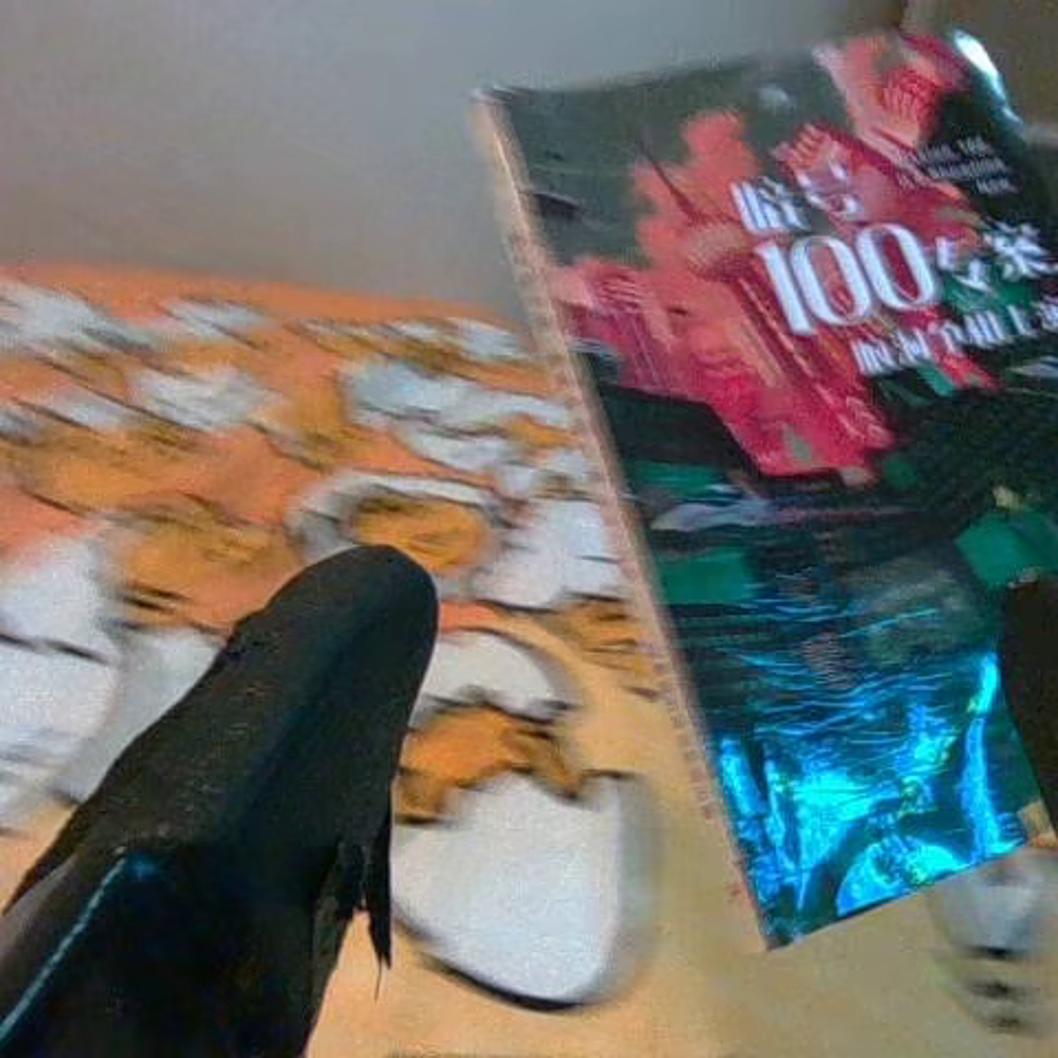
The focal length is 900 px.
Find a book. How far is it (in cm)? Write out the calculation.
Location: (818, 314)
Edges: (728, 65), (1009, 850)
Size in the image = √((1009 − 728)² + (850 − 65)²) = 834 px
Actual size ≈ 19.6 cm
Depth = focal length × actual size ÷ size in the image = 900 × 19.6 ÷ 834 = 21.2 cm
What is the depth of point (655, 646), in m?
0.19
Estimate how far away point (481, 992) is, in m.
0.32
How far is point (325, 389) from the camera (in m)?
0.88
